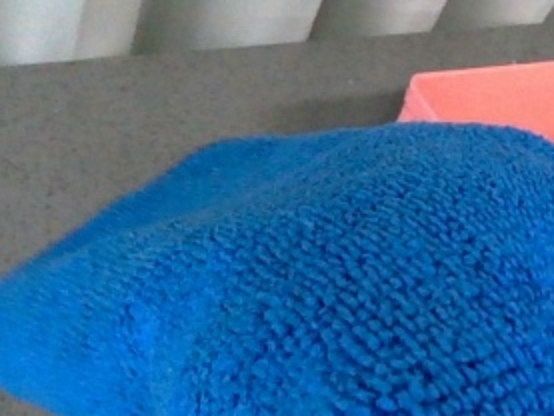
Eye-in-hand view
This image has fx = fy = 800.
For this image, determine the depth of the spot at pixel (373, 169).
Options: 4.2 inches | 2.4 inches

4.2 inches

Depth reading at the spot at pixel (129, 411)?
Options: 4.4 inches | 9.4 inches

4.4 inches

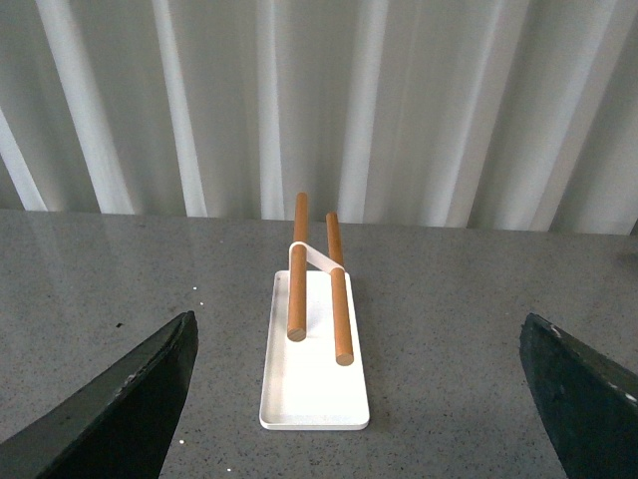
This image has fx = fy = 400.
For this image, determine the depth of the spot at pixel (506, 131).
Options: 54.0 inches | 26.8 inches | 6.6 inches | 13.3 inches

26.8 inches

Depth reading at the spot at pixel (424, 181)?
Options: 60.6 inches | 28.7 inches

28.7 inches

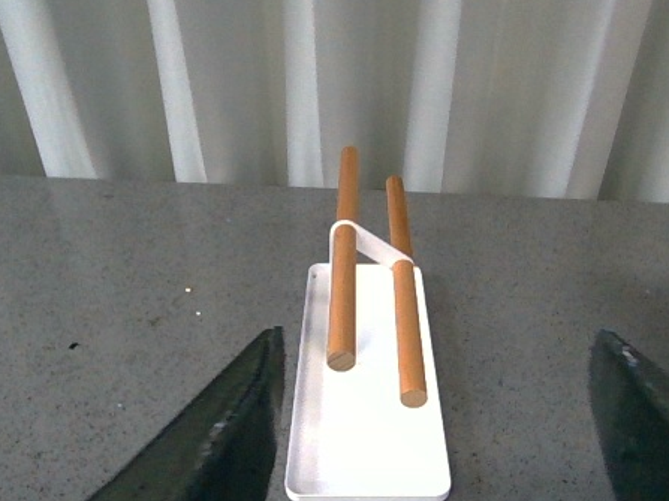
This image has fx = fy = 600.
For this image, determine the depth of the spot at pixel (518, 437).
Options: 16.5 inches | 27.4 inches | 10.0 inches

16.5 inches

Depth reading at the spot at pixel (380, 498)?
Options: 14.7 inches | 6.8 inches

14.7 inches

